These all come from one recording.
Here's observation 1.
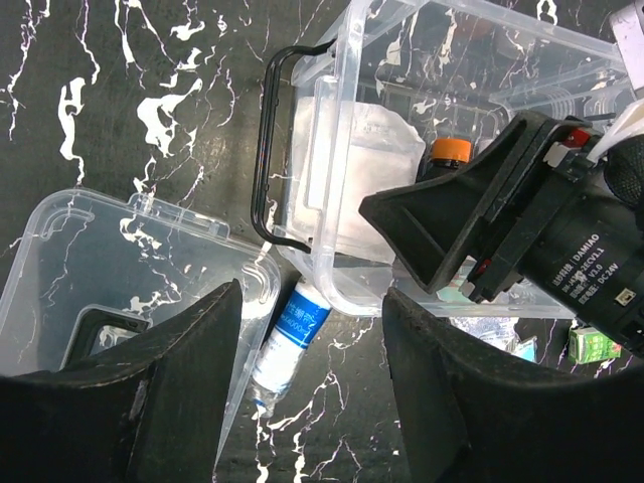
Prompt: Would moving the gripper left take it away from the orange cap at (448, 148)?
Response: Yep.

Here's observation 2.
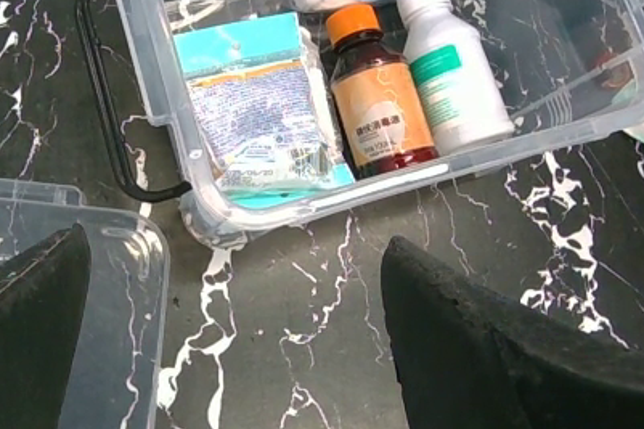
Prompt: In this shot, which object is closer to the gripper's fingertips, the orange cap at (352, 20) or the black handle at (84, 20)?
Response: The black handle.

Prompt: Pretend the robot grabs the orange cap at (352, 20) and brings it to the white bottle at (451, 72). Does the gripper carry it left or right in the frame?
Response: Right.

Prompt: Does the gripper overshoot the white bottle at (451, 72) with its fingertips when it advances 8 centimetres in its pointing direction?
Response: Nope.

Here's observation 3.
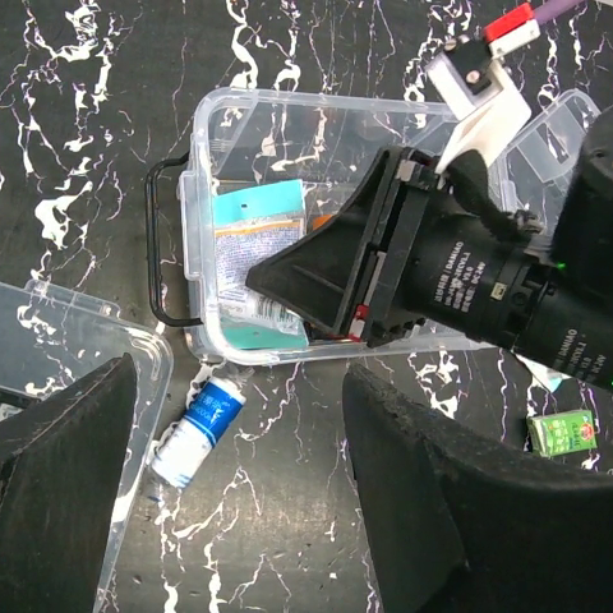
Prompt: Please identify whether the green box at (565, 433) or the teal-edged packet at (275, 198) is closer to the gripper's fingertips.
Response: The teal-edged packet.

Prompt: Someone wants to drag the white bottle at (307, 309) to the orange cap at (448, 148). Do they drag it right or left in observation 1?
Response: Right.

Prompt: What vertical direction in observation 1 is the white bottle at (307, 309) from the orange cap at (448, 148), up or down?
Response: Down.

